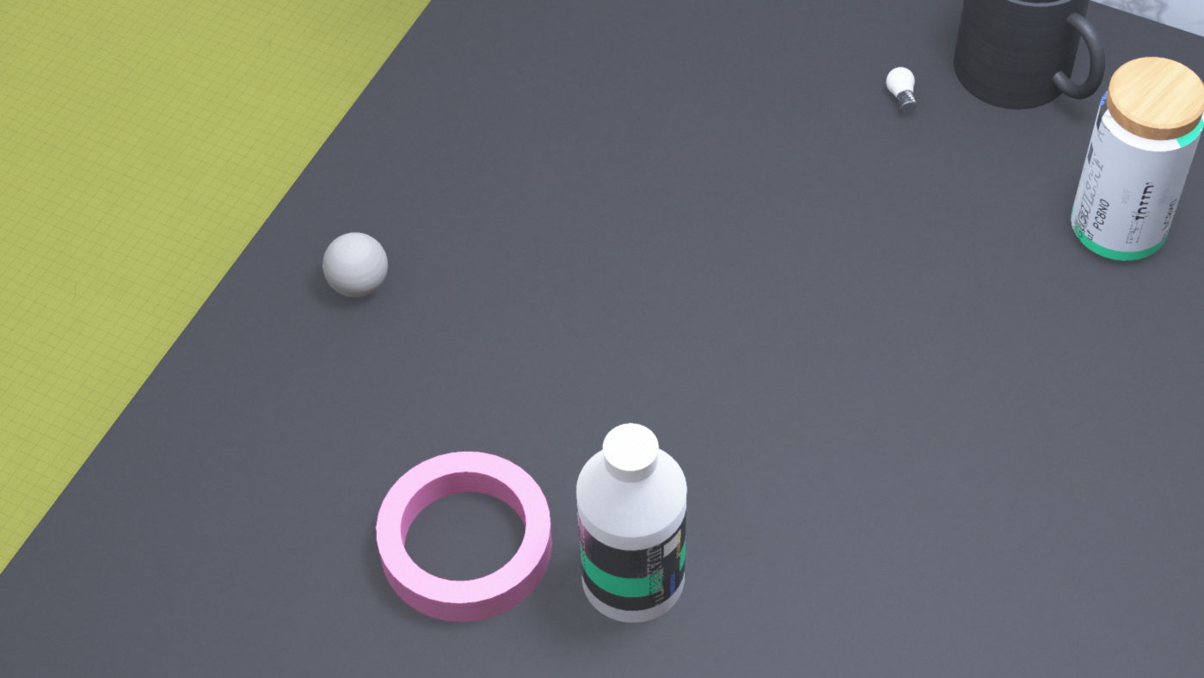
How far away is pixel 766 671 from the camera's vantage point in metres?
1.204

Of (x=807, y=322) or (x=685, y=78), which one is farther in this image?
(x=685, y=78)

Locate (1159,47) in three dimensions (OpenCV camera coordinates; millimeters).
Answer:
(402, -210, 1481)

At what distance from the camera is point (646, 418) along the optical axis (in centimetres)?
130.7

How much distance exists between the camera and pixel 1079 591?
122.9 cm

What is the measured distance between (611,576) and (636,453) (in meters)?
0.099

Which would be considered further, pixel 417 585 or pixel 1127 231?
pixel 1127 231

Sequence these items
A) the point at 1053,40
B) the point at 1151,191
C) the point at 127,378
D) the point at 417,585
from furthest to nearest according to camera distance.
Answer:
the point at 127,378 > the point at 1053,40 > the point at 1151,191 > the point at 417,585

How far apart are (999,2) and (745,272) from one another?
249 mm

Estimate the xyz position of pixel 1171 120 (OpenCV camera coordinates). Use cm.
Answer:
(35.0, -13.4, 126.1)

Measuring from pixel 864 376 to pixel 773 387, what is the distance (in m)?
0.059

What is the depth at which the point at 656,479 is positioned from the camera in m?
1.134

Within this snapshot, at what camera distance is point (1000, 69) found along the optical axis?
142.2 cm

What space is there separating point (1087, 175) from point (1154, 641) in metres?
0.311

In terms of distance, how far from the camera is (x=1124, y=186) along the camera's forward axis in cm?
130.6

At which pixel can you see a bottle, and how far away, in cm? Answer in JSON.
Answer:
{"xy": [632, 526], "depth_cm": 113.8}

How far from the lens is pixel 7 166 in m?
2.339

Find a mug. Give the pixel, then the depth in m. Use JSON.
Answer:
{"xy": [1025, 51], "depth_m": 1.402}

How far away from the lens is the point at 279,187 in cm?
231.2
